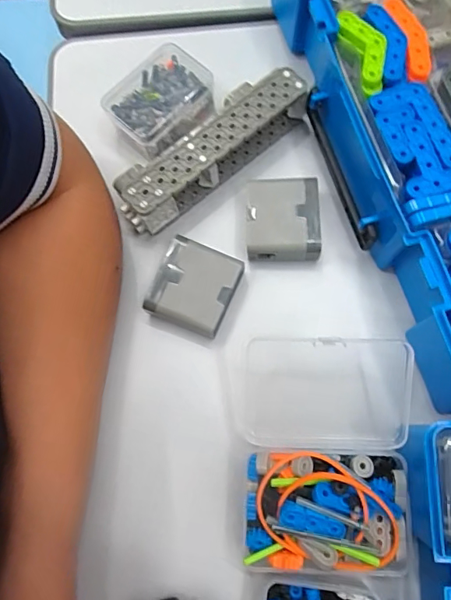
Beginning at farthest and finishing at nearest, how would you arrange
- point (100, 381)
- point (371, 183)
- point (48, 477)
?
point (371, 183), point (100, 381), point (48, 477)

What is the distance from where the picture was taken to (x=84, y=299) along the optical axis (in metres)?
0.273

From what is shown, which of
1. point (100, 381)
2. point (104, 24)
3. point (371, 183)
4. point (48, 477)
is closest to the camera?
point (48, 477)

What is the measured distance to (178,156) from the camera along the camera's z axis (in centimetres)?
30.8

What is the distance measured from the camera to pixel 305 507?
251 millimetres

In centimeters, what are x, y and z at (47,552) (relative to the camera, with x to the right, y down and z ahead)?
(-8.6, 12.3, 22.6)

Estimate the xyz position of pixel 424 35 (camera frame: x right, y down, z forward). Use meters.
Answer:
(0.129, -0.172, 0.283)

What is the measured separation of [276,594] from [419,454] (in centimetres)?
11.2

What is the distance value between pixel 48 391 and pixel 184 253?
0.118m

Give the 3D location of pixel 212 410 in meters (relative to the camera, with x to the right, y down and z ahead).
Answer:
(-0.008, 0.074, 0.307)

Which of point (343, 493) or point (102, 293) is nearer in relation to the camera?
point (343, 493)

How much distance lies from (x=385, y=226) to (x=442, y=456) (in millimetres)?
151

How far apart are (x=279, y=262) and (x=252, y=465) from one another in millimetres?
139

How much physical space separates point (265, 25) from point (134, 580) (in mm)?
420

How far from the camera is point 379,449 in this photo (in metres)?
0.263

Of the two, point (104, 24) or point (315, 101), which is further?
point (104, 24)

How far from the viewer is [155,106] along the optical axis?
13.25 inches

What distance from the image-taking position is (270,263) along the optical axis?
0.323 meters

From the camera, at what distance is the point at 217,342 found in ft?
1.035

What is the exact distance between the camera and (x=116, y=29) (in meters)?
0.374

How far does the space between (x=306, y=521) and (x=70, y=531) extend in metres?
0.124

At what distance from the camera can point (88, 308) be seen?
27.3 cm
